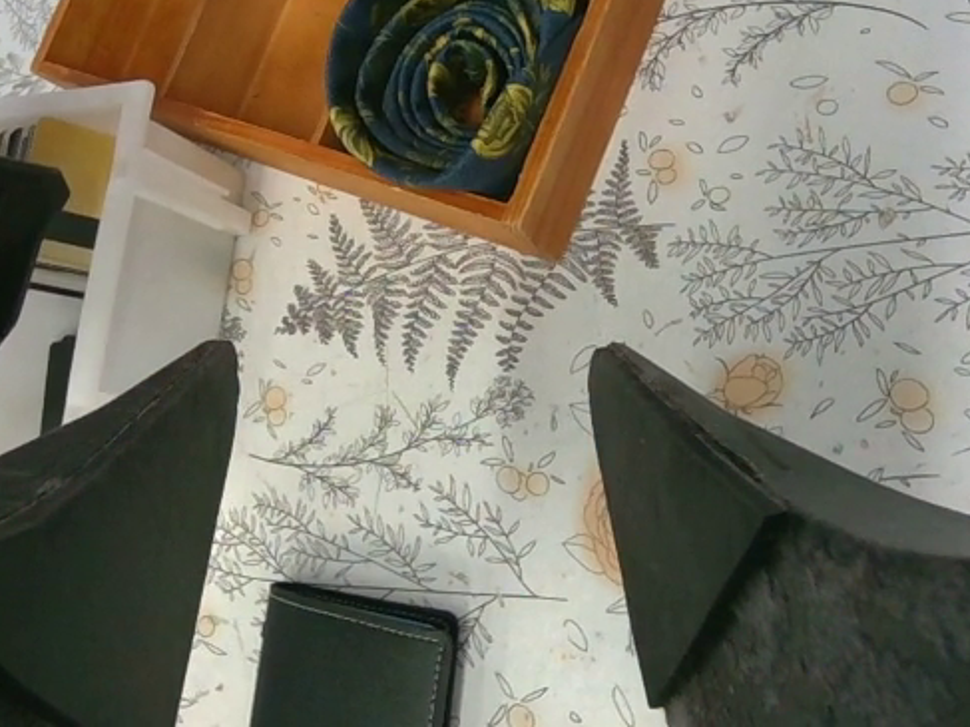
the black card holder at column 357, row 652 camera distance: 291 mm.
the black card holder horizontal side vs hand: Left.
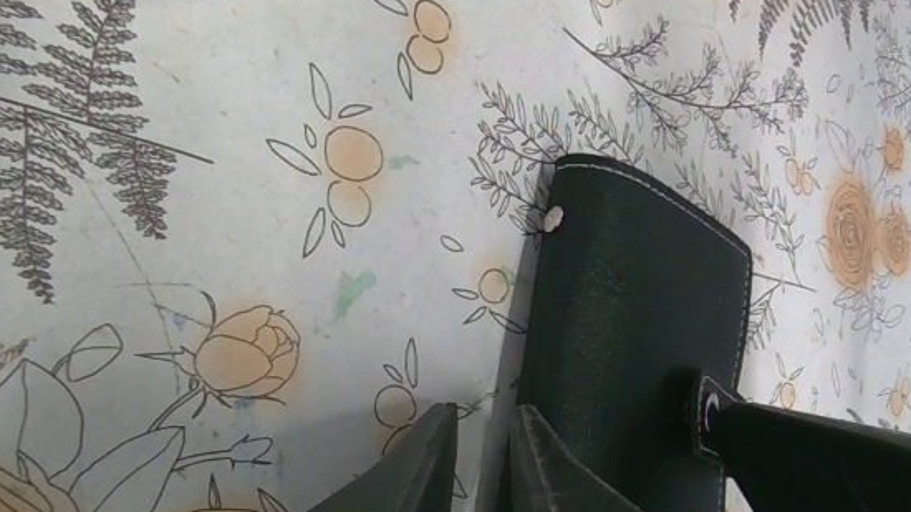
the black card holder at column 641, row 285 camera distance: 177 mm.
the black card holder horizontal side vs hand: Right.
